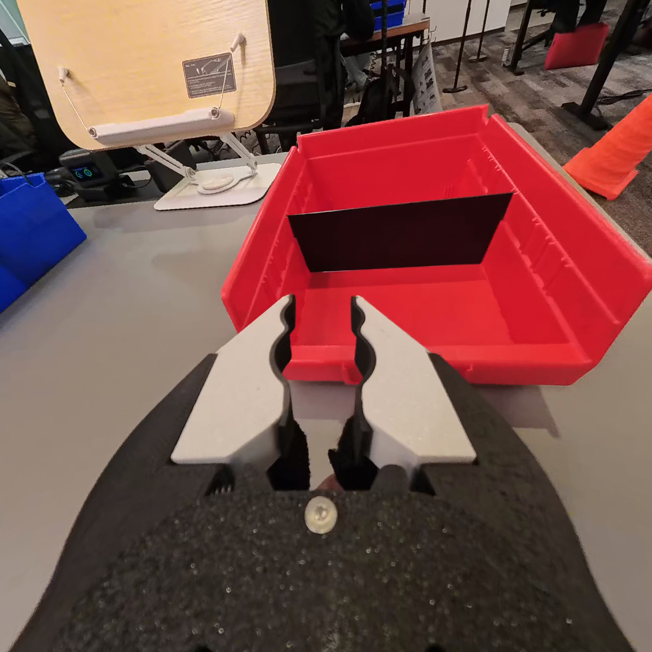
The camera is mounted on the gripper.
the point at (x=132, y=196) vs the point at (x=196, y=402) farther: point at (x=132, y=196)
farthest of the point at (x=518, y=100) and the point at (x=91, y=467): point at (x=518, y=100)
depth reading for the point at (x=90, y=21) (centimetres): 36
the point at (x=546, y=390) z distance from camera (centimetres): 20
the point at (x=148, y=464) camera depth (centimetres): 6
distance between the point at (x=132, y=196) and the point at (x=196, y=402) (centimetres): 70
